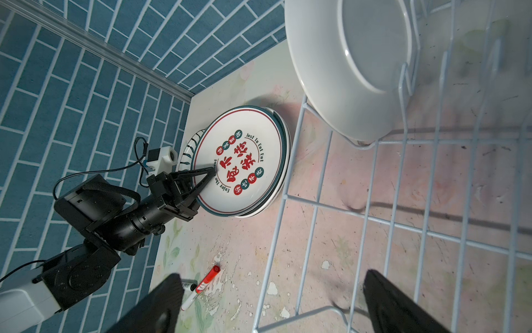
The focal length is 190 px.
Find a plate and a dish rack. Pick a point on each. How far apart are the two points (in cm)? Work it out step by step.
Plate: at (242, 142), depth: about 38.4 cm
Dish rack: at (492, 66), depth: about 18.6 cm
Difference in the image plane: about 28.0 cm
Depth difference = 38.4 - 18.6 = 19.8 cm
Total distance = sqrt(difference in the image plane^2 + depth difference^2) = sqrt(28.0^2 + 19.8^2) = 34.3 cm
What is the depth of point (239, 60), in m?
0.530
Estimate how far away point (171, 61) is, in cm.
58.1
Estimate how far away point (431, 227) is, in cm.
18.9
